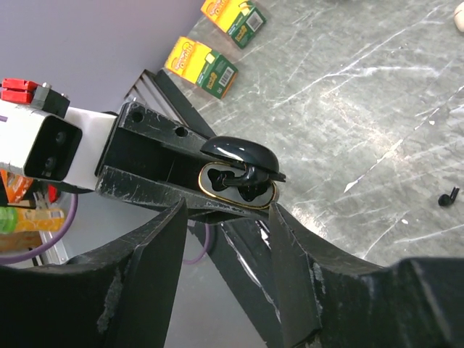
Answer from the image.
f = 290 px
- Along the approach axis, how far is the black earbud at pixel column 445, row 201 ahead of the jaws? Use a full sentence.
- The black earbud at pixel column 445, row 201 lies ahead of the gripper tips, along the gripper axis, by 12.6cm.
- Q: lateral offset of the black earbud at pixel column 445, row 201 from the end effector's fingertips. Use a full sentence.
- The off-center distance of the black earbud at pixel column 445, row 201 from the gripper centerline is 27.4cm to the right.
